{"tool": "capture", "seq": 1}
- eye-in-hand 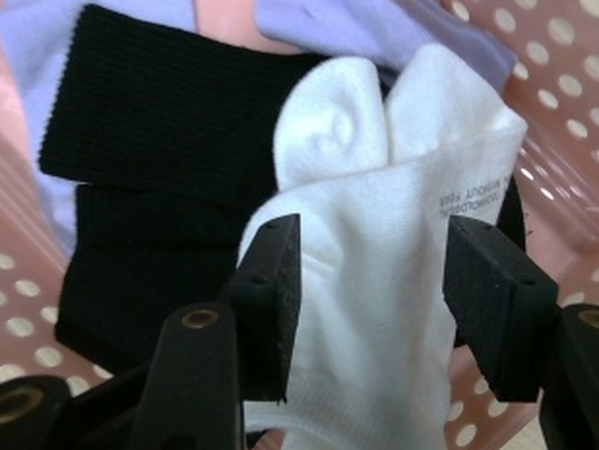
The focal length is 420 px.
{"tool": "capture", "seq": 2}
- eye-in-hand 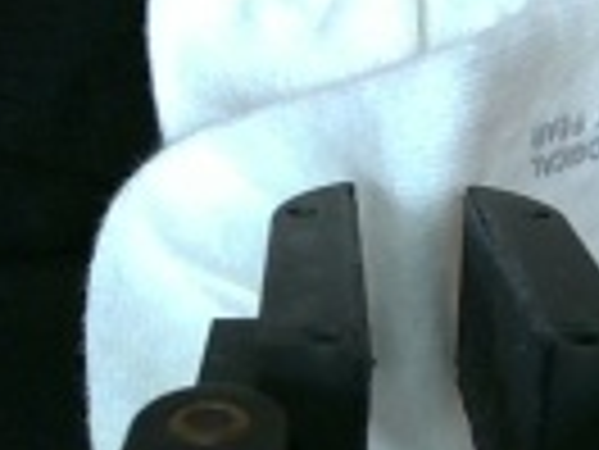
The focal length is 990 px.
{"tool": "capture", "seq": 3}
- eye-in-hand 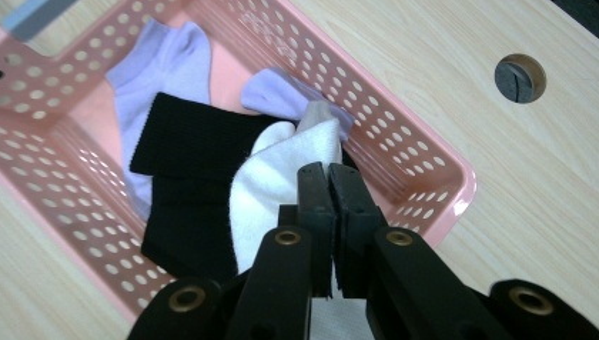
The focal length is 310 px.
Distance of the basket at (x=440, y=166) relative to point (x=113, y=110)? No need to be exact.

Roughly 28 cm.

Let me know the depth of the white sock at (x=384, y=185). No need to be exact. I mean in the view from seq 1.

Roughly 10 cm.

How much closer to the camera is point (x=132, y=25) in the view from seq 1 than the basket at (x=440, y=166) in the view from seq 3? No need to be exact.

3 cm.

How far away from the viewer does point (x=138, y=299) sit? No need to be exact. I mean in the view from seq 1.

Roughly 16 cm.

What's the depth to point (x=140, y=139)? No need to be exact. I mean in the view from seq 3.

Roughly 26 cm.

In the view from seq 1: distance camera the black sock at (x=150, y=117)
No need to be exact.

Roughly 18 cm.

